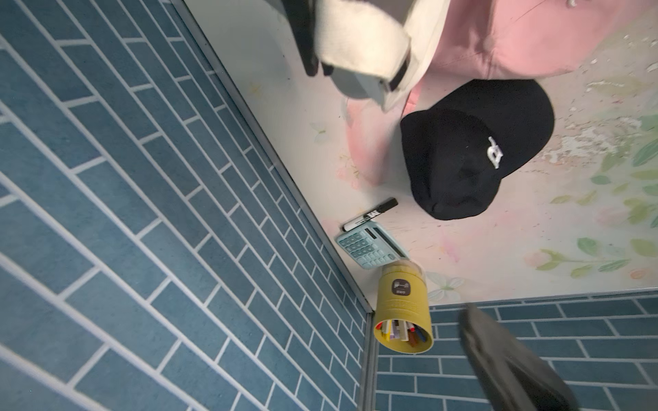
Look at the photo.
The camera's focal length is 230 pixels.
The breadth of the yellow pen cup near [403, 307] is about 4 inches.
